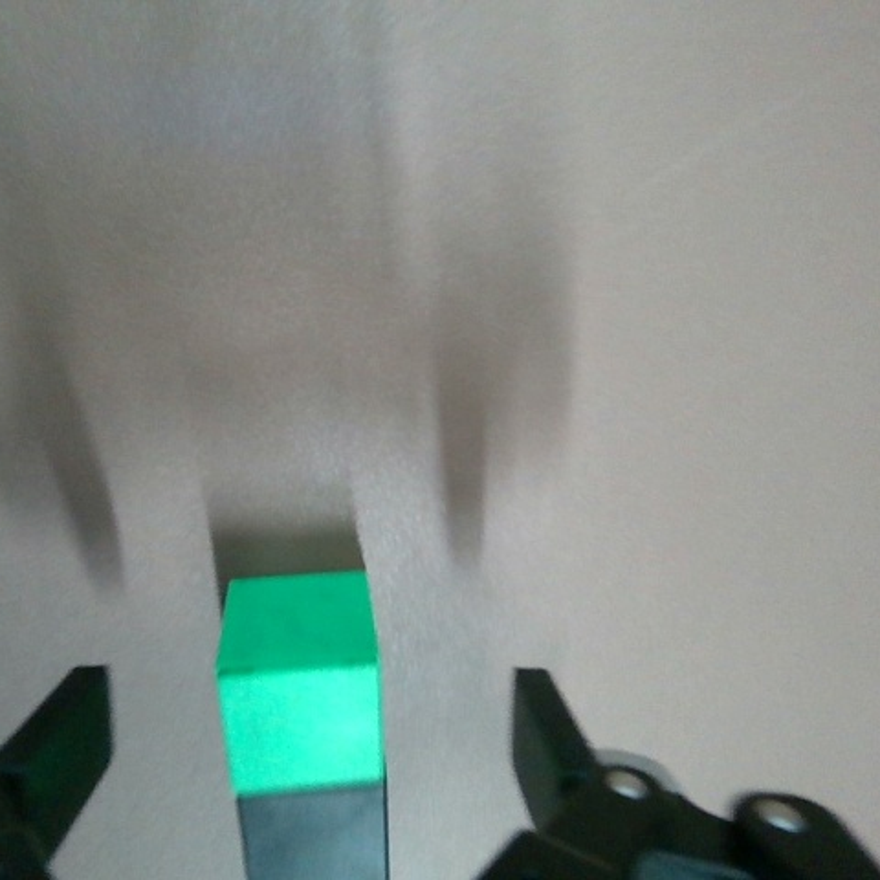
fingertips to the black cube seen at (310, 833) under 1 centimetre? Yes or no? no
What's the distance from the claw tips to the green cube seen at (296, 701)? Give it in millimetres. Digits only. 24
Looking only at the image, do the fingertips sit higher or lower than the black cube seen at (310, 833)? higher
